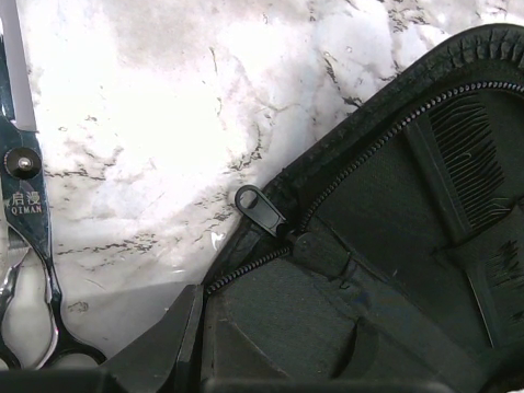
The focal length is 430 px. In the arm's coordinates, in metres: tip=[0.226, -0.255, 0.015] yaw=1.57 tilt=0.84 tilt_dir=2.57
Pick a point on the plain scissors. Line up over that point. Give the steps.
Plain scissors: pixel (25, 206)
Spot straight below the gripper: (194, 299)
Gap right in the picture ≈ -0.054 m
Gap up in the picture ≈ 0.037 m
Picture right, in the arm's axes = (cos(yaw), sin(yaw)) = (cos(1.57), sin(1.57)) = (0.001, 1.000)
Picture up, in the arm's axes = (-sin(yaw), cos(yaw)) = (-1.000, 0.001)
Move = gap right × picture right + gap up × picture up = -0.054 × (0.001, 1.000) + 0.037 × (-1.000, 0.001) = (-0.037, -0.054) m
Goal = tip + move = (0.226, -0.255) + (-0.037, -0.054) = (0.189, -0.309) m
Length of the move = √((-0.037)² + (-0.054)²) = 0.065 m
Already lined up (within 0.02 m)? 0.065 ≥ 0.02, so no
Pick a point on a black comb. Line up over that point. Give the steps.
Black comb: pixel (452, 142)
Spot straight below the gripper: (194, 299)
Gap right in the picture ≈ 0.082 m
Gap up in the picture ≈ 0.055 m
Picture right, in the arm's axes = (cos(yaw), sin(yaw)) = (cos(1.57), sin(1.57)) = (0.001, 1.000)
Picture up, in the arm's axes = (-sin(yaw), cos(yaw)) = (-1.000, 0.001)
Move = gap right × picture right + gap up × picture up = 0.082 × (0.001, 1.000) + 0.055 × (-1.000, 0.001) = (-0.055, 0.082) m
Goal = tip + move = (0.226, -0.255) + (-0.055, 0.082) = (0.171, -0.173) m
Length of the move = √((-0.055)² + 0.082²) = 0.099 m
Already lined up (within 0.02 m)? 0.099 ≥ 0.02, so no
